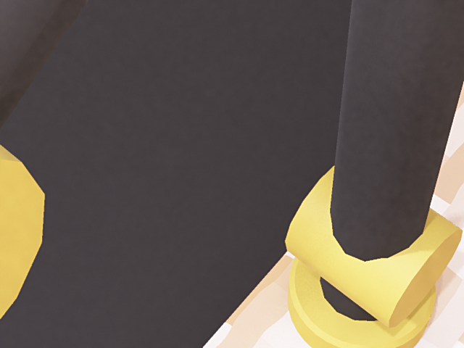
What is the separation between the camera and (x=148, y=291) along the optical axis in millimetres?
1743

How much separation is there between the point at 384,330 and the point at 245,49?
1.303 metres

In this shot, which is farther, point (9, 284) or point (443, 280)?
point (443, 280)

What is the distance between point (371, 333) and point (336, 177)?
0.554 feet

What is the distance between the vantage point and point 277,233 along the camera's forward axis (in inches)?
71.32

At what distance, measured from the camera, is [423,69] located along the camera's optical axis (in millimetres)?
540

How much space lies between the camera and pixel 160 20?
2.090 metres

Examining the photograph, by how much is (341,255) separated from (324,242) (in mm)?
16

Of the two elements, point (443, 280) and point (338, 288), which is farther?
point (443, 280)

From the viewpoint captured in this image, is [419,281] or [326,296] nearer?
[419,281]

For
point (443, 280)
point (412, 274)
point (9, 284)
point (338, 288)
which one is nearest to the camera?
point (9, 284)

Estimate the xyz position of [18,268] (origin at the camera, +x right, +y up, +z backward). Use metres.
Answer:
(-0.060, -0.026, -0.289)

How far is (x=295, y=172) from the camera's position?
1.885 m

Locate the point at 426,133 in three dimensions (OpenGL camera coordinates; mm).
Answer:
(112, 23, -594)

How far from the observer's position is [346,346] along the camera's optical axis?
0.798 meters

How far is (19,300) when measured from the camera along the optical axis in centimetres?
173.0

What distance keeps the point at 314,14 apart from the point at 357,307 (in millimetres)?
1384

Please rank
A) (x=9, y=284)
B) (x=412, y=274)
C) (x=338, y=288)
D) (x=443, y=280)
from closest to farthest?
(x=9, y=284), (x=412, y=274), (x=338, y=288), (x=443, y=280)

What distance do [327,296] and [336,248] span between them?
0.084 meters

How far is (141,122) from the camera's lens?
6.380 ft

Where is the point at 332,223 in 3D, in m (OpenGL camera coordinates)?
(0.071, -0.035, -0.736)

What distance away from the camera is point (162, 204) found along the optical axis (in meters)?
1.842

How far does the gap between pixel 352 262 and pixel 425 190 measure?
10.0 cm
